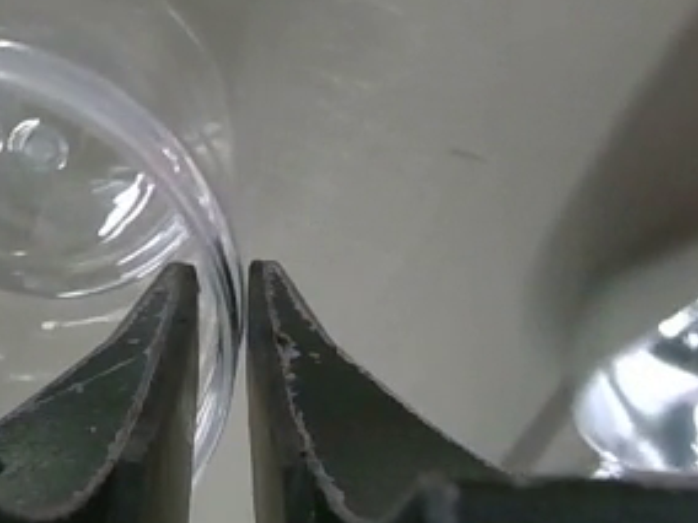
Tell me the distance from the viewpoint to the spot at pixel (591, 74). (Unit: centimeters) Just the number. 22.8
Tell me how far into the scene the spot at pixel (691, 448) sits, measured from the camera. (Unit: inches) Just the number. 9.1
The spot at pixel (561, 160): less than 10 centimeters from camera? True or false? False.
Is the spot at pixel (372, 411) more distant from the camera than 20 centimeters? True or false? False.
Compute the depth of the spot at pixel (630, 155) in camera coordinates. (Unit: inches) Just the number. 9.4
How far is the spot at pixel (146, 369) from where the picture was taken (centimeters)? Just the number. 9.9
